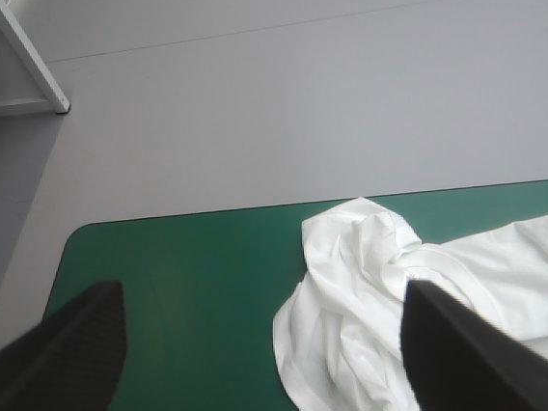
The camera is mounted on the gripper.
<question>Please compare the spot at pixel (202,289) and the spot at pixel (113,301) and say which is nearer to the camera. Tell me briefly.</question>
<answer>It's the spot at pixel (113,301).</answer>
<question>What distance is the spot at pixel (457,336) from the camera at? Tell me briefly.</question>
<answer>The camera is 9.2 cm from the spot at pixel (457,336).</answer>
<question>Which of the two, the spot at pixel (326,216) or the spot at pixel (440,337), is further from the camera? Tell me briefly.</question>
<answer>The spot at pixel (326,216) is more distant.</answer>
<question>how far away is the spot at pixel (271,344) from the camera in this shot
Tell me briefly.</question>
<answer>Roughly 53.2 cm.</answer>
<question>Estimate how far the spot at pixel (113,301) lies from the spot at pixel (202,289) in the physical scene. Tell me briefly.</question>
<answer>I get 48.6 cm.</answer>
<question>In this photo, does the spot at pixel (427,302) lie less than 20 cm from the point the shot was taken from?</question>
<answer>Yes.</answer>
